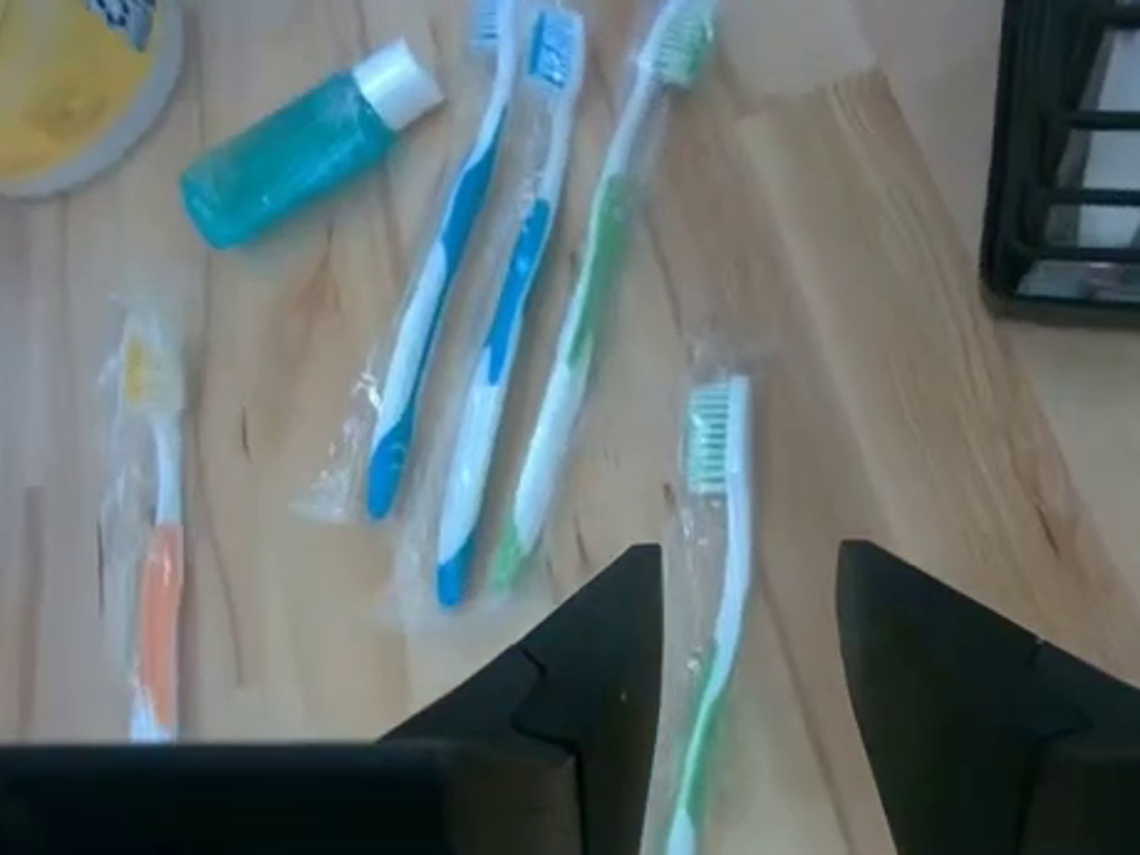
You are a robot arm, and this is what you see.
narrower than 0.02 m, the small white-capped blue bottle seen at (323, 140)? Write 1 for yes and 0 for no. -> 0
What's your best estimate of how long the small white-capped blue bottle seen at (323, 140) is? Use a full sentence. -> Based on the photo, the length of the small white-capped blue bottle seen at (323, 140) is estimated at 0.091 m.
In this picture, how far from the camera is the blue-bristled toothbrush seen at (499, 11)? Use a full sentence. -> The distance from the camera to the blue-bristled toothbrush seen at (499, 11) comes out to 0.263 m.
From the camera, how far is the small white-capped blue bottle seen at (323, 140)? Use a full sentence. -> The small white-capped blue bottle seen at (323, 140) appears at a camera distance of 0.256 m.
